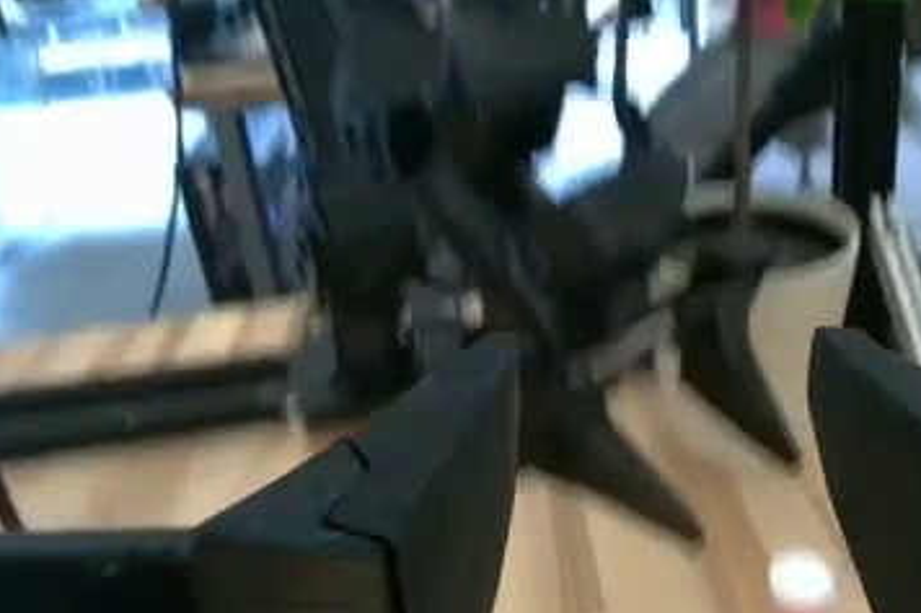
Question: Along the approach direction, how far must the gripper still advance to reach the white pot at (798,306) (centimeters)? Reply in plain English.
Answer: Still 31.6 cm.

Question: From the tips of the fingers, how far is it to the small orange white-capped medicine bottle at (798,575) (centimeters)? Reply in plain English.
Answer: Close to 28.7 cm.

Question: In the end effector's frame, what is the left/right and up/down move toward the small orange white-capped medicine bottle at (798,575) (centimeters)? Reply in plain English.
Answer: The gripper should go 7.9 cm to the right and 20.5 cm down.

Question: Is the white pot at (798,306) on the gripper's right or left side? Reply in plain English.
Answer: Looks like right.

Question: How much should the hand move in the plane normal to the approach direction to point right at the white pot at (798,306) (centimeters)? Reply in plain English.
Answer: The alignment correction needed for the white pot at (798,306) in the end effector's frame is 10.4 cm to the right and 14.3 cm down.

